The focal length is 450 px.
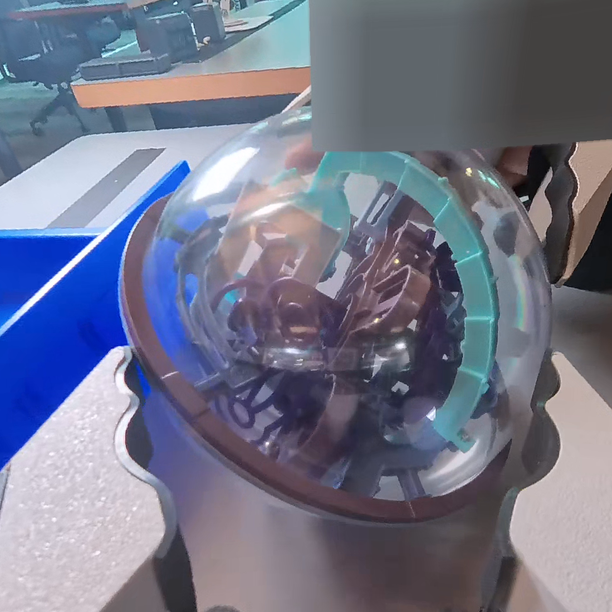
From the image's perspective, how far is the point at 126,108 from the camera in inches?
159.24

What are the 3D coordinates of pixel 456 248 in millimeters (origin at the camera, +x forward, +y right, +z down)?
(125, 42, -15)

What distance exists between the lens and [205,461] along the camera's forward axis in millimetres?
236

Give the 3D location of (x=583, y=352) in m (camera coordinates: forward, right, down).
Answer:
(0.262, 0.171, 0.030)

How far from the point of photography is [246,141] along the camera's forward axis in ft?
0.481

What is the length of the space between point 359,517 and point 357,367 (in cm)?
4.0

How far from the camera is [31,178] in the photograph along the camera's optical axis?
0.668m

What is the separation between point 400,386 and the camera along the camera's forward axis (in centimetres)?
11.9

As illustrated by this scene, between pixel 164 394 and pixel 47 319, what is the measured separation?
0.108m

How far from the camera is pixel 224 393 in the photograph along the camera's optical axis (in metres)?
0.117

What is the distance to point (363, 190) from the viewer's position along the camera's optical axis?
0.130 meters

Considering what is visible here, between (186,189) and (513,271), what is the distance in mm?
98

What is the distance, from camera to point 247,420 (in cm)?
11.5

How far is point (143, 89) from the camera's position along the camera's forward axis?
2.530 ft

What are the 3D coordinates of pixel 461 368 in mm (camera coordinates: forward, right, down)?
(119, 43, 18)

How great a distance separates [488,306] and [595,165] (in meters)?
0.098
